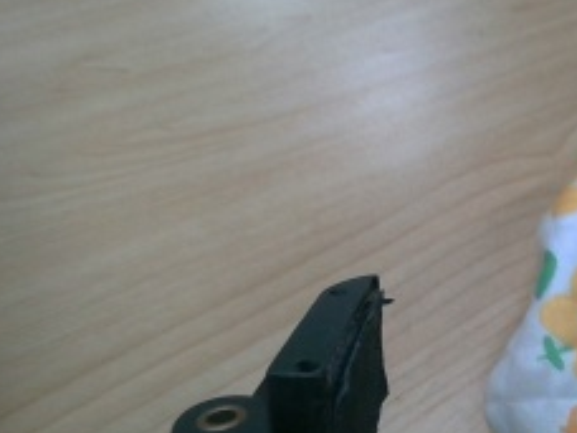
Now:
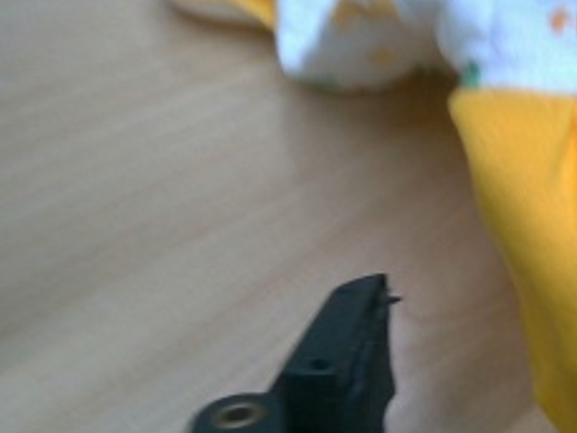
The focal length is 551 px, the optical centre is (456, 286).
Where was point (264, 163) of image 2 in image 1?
hidden
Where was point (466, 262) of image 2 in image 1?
out of view
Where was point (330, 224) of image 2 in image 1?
out of view
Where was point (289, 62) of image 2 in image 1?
hidden
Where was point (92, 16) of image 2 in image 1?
[187, 262]
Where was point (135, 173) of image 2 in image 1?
out of view
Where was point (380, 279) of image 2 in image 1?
on the gripper
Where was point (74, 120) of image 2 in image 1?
[165, 383]
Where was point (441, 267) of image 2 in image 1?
out of view
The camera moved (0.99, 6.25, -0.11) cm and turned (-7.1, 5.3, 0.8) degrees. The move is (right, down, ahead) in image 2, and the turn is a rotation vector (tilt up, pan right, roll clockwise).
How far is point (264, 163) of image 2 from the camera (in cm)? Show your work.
Match in image 1: hidden, so can't triangulate
Estimated depth ~ 17.1 cm
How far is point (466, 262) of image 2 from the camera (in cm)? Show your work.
Match in image 1: out of view, so can't triangulate
Estimated depth ~ 16.4 cm
